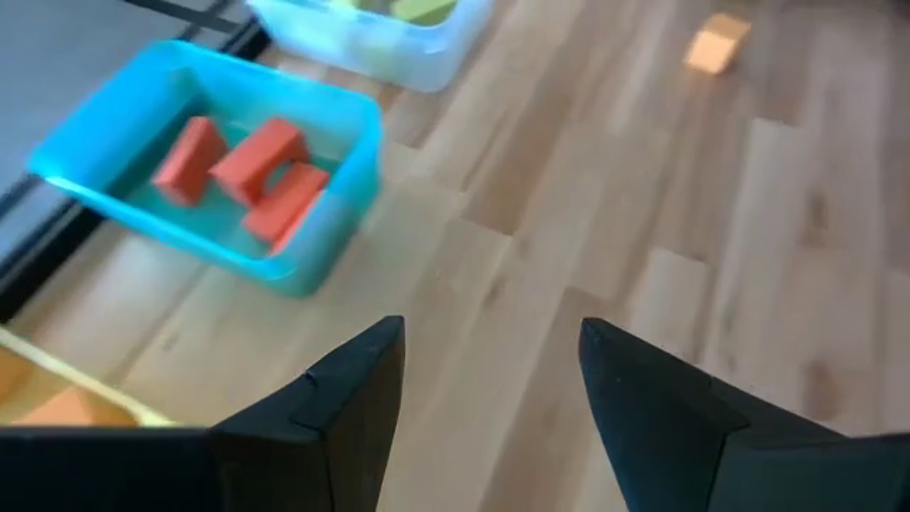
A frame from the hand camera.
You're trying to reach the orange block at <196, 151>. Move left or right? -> For the orange block at <196, 151>, it's left.
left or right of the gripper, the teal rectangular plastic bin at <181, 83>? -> Easy: left.
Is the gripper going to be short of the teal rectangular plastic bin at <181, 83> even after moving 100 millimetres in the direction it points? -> yes
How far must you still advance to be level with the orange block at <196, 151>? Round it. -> I'd say 23 centimetres.
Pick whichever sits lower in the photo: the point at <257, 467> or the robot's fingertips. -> In the photo, the point at <257, 467> appears lower than the robot's fingertips.
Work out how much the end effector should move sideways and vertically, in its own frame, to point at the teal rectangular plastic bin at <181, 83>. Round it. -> It's 22 centimetres left and 6 centimetres up.
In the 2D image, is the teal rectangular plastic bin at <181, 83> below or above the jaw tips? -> The teal rectangular plastic bin at <181, 83> appears above the jaw tips in the 2D image.
